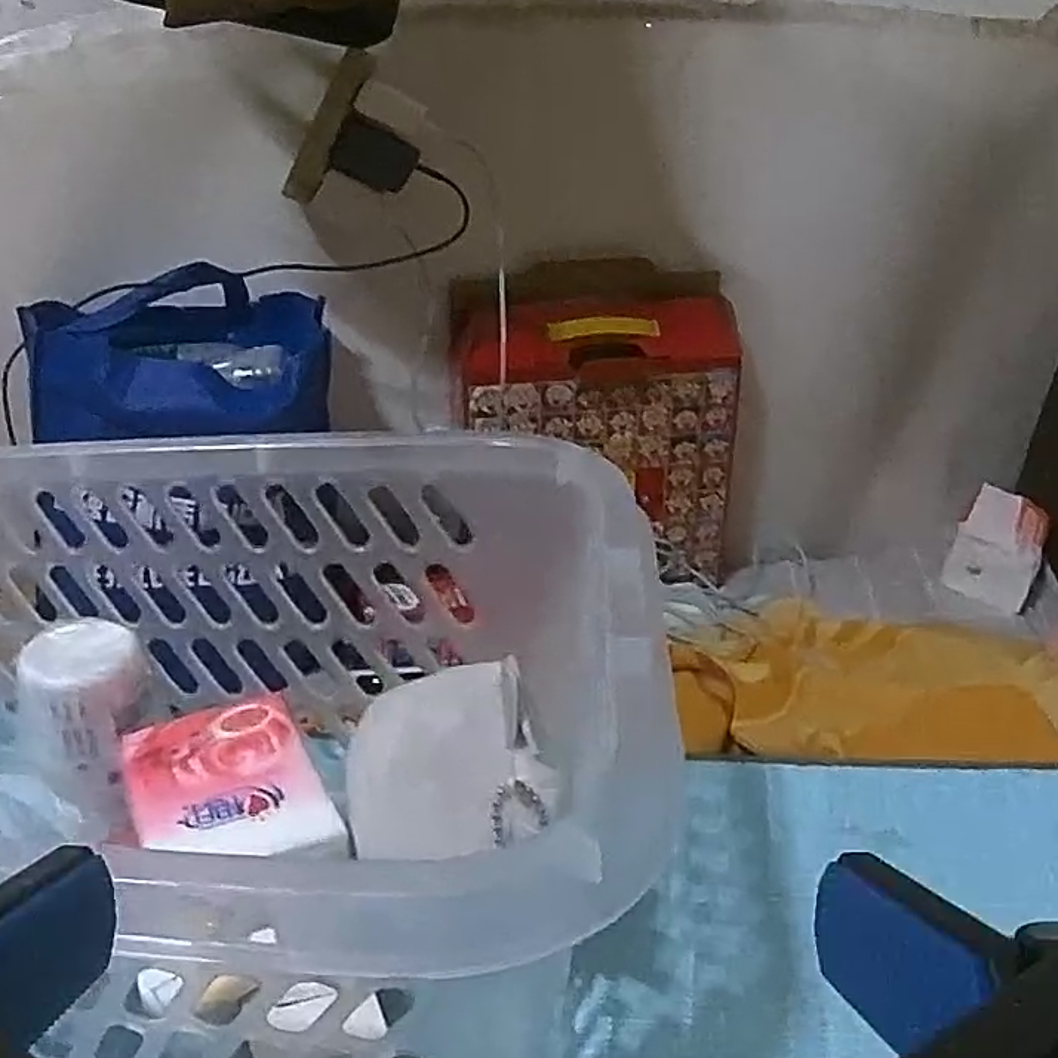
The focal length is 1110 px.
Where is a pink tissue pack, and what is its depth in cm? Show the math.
Pixel: (228, 780)
Endpoints: (131, 817), (318, 770)
Size in pixels = √((318 - 131)² + (817 - 770)²) = 193 px
Physical size ≈ 5.3 cm
Distance = focal length × physical size / size in pixels = 1110 × 5.3 / 193 = 30.5 cm
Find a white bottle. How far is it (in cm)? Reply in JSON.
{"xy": [73, 712], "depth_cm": 31.5}
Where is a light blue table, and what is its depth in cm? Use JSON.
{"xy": [969, 852], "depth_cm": 33.3}
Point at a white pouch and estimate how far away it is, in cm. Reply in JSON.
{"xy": [439, 756], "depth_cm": 27.2}
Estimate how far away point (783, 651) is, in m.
0.877
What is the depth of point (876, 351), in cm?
104.8
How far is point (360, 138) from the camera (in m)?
0.829
